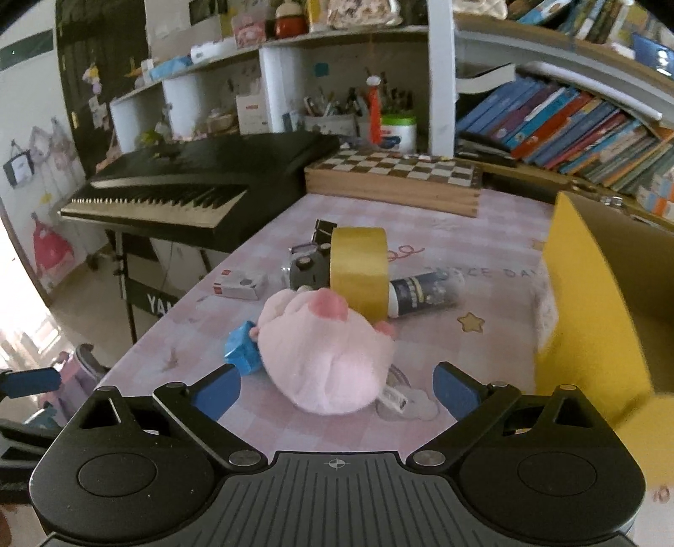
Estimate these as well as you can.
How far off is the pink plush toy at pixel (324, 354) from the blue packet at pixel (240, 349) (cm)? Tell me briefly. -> ~9.5 centimeters
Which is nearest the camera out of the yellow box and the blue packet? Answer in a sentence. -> The yellow box is closest.
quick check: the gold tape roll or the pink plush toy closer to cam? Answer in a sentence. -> The pink plush toy is the nearer one.
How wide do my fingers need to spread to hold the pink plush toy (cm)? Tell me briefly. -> Somewhere near 6.8 centimeters.
